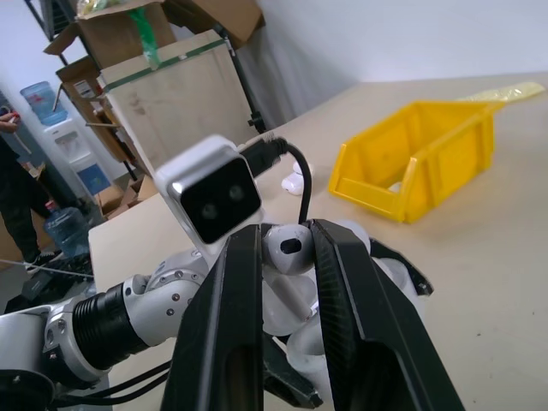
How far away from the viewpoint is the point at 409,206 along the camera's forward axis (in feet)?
1.164

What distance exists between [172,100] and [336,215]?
2.750 feet

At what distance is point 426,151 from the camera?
0.347 m

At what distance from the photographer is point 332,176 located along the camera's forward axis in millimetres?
440

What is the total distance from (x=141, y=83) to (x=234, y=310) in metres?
1.103

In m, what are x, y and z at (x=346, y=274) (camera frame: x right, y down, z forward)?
(0.015, 0.014, 0.069)

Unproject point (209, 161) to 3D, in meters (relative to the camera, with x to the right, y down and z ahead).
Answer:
(-0.032, -0.023, 0.178)

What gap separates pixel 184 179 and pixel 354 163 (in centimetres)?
31.4

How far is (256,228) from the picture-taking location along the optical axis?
0.095 meters

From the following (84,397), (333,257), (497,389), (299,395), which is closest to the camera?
(333,257)

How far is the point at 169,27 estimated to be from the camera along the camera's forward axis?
3.534 feet

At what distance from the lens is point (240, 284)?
68 millimetres

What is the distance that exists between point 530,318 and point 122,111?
3.498 ft

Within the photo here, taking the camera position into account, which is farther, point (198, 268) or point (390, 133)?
point (390, 133)

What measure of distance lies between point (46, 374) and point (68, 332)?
30mm

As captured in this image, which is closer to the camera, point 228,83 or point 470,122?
point 470,122

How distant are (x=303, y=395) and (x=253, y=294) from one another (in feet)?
0.198

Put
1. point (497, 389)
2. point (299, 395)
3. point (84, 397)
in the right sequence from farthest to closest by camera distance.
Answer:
point (84, 397) → point (497, 389) → point (299, 395)

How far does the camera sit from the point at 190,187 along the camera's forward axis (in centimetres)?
16.9

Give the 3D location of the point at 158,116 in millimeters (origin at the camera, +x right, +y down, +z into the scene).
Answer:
(-354, -285, 1076)

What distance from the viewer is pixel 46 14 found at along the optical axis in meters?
1.053

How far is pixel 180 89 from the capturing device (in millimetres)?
1085
